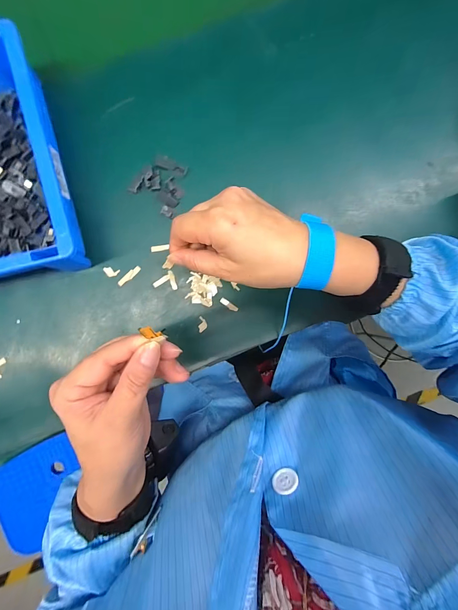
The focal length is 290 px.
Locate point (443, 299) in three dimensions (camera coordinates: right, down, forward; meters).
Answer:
(0.152, -0.004, 0.204)

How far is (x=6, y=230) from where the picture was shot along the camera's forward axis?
0.275 metres

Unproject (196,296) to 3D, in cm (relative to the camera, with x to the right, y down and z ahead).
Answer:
(-3.7, -0.9, 32.1)

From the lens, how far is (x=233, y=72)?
0.311 meters

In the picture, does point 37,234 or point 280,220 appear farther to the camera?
point 37,234

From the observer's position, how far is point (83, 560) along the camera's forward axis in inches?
8.79

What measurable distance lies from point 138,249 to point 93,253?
48mm

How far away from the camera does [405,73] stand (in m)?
0.309

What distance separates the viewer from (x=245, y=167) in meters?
0.324

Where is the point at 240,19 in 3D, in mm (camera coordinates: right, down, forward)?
(13, -310, 310)

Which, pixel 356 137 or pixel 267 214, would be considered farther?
pixel 356 137

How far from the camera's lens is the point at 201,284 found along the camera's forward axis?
320 mm

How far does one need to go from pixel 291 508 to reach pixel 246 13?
47.3cm

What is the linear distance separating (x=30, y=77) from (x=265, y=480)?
0.388 metres

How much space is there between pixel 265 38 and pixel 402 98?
0.534 feet

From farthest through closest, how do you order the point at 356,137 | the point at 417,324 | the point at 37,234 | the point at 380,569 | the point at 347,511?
the point at 356,137 → the point at 37,234 → the point at 417,324 → the point at 347,511 → the point at 380,569

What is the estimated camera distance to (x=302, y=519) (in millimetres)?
188

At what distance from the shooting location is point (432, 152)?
326 mm

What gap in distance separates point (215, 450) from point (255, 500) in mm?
73

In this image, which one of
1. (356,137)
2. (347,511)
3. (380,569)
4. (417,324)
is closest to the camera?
(380,569)

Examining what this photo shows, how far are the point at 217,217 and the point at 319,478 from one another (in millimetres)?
196

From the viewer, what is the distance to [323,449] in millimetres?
221

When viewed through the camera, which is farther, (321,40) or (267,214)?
(321,40)
